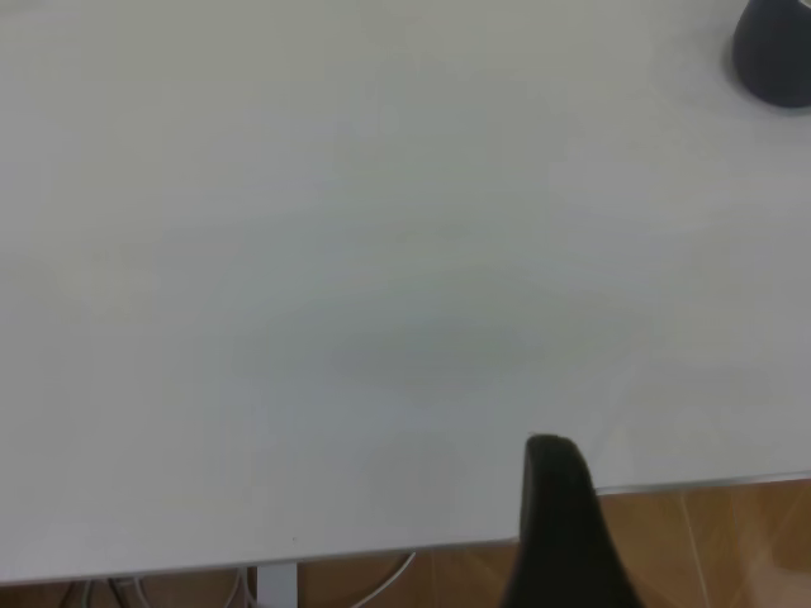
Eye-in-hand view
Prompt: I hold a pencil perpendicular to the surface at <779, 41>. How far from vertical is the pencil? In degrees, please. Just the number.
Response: 86

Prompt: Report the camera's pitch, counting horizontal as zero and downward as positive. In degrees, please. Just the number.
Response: 62

